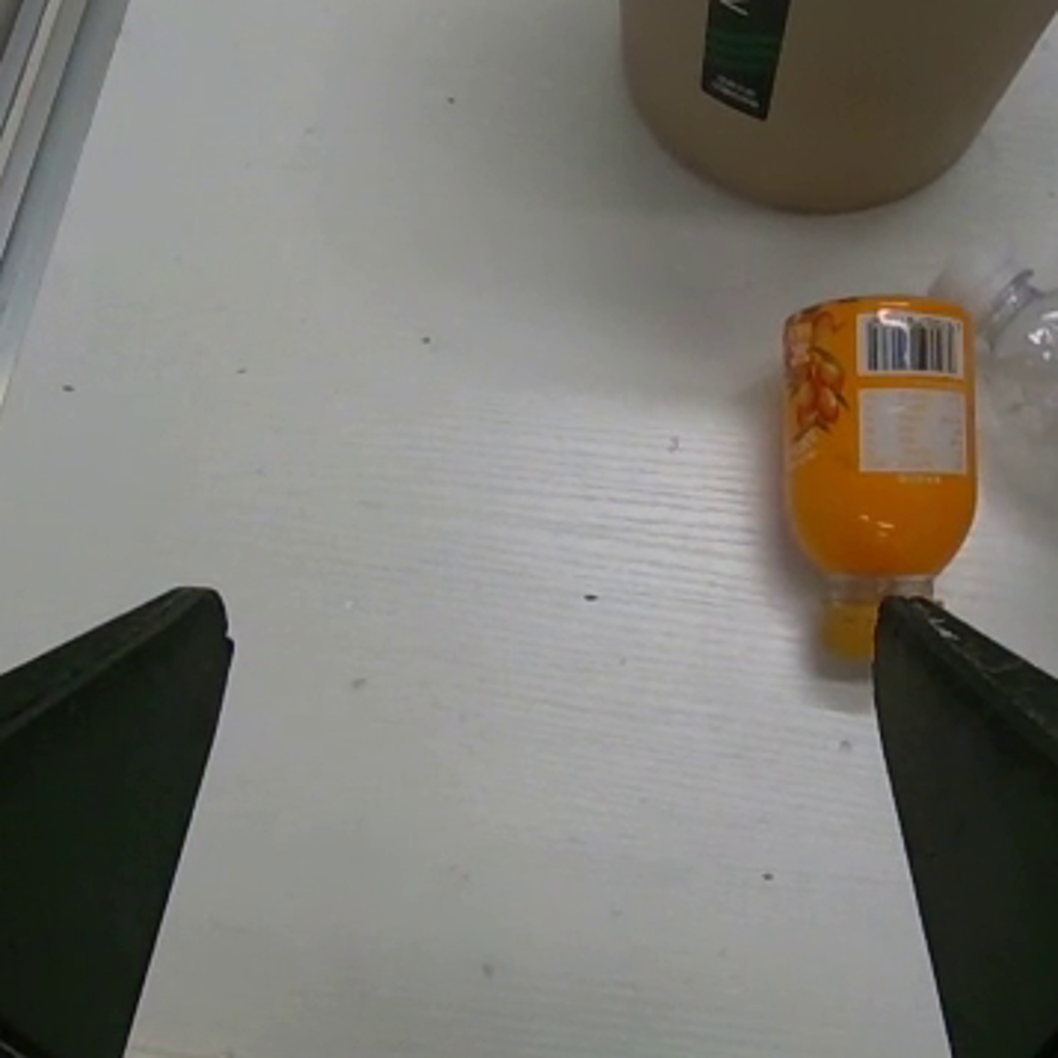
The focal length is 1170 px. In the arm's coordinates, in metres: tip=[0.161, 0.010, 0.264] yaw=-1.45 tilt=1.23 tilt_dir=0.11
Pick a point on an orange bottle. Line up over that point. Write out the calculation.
Orange bottle: pixel (881, 395)
Where the gripper would land: (548, 796)
Offset right in the image ≈ 0.104 m
Offset up in the image ≈ 0.116 m
Image right, in the arm's axes = (cos(yaw), sin(yaw)) = (cos(-1.45), sin(-1.45)) = (0.121, -0.993)
Image up, in the arm's axes = (-sin(yaw), cos(yaw)) = (0.993, 0.121)
Move = offset right × image right + offset up × image up = 0.104 × (0.121, -0.993) + 0.116 × (0.993, 0.121) = (0.128, -0.089) m
Target = tip + move = (0.161, 0.010) + (0.128, -0.089) = (0.289, -0.079) m
Length of the move = √(0.128² + (-0.089)²) = 0.156 m
Lined up before the move (within 0.02 m)? 0.156 ≥ 0.02, so no
